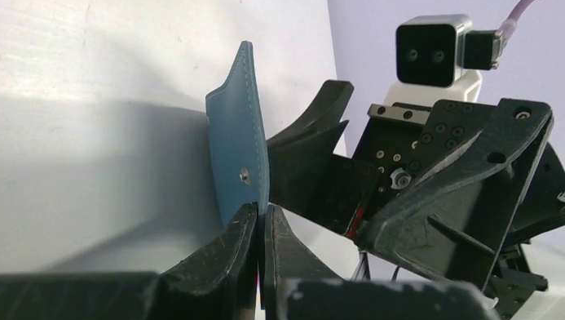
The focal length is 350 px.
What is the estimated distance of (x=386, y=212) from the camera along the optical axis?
0.442 feet

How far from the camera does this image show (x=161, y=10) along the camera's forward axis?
21.8cm

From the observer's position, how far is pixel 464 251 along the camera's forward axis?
0.171 metres

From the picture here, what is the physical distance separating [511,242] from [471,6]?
0.522 meters

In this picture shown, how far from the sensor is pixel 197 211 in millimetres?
229

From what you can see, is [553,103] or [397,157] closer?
[397,157]

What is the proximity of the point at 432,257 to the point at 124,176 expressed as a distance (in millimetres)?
153

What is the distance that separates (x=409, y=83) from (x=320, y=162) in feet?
0.285

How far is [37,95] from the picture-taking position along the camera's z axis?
0.139 m

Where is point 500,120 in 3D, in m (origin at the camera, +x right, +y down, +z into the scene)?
(0.111, -0.020, 0.181)

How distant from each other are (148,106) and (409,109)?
165 millimetres

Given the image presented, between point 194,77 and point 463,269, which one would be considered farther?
point 194,77

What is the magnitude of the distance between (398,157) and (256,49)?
187 millimetres

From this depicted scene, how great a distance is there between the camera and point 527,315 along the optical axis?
0.283 m

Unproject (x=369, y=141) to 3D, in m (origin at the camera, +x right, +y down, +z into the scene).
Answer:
(0.061, -0.013, 0.252)

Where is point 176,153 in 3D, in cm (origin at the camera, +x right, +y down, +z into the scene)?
(-6.5, -0.4, 21.6)

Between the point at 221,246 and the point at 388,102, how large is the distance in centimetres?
20.1

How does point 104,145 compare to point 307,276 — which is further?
point 104,145

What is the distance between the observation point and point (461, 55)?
230 millimetres

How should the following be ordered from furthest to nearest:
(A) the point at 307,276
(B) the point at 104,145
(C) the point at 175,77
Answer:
(C) the point at 175,77, (B) the point at 104,145, (A) the point at 307,276

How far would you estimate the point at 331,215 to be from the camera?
0.761 ft

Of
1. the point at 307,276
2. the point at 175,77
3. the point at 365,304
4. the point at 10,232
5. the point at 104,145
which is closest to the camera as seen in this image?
the point at 365,304

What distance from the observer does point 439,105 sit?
0.726 feet
